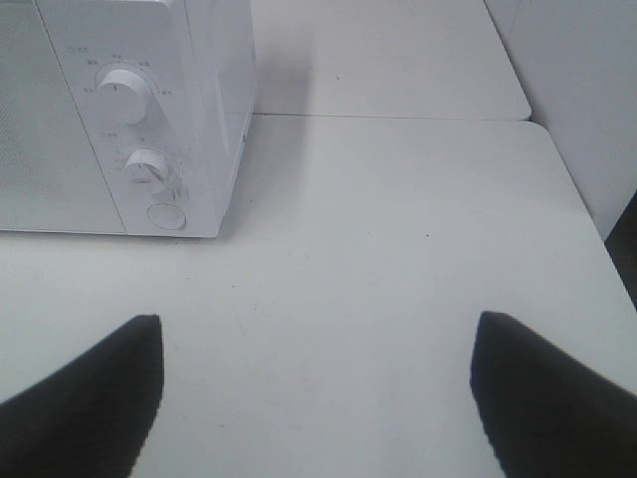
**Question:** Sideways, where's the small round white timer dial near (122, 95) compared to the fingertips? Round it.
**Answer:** Left by 0.14 m.

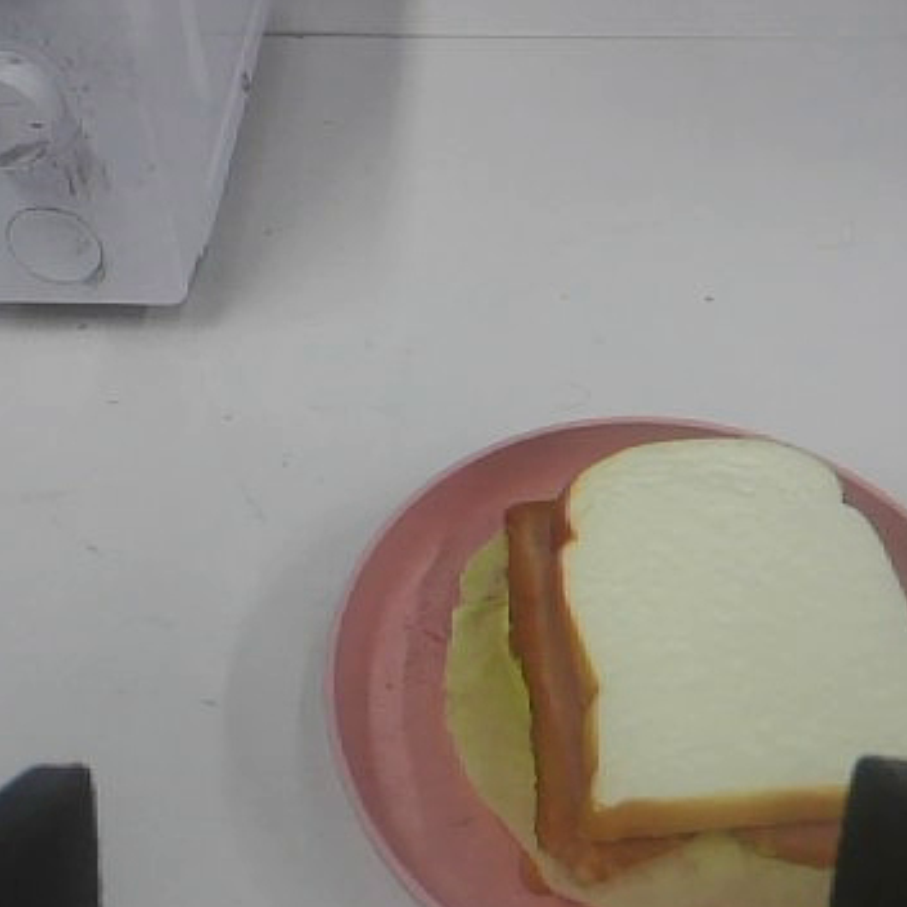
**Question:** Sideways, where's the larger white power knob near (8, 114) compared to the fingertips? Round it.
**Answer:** Left by 0.15 m.

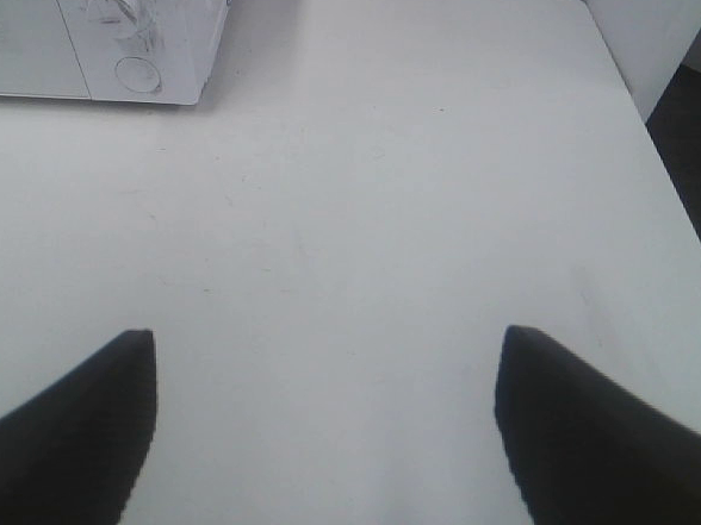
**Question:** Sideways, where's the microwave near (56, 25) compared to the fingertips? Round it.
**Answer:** Left by 0.20 m.

